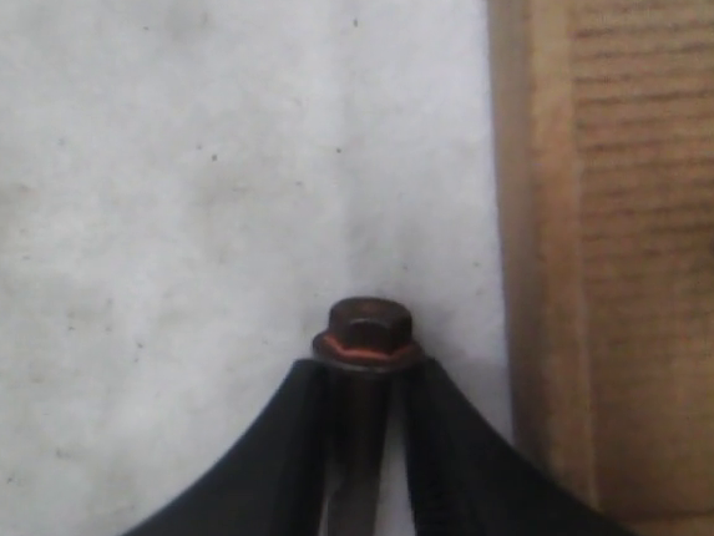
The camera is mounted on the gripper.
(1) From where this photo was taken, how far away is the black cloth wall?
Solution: I can't see the black cloth wall here.
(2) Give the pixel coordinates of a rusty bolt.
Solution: 365,332
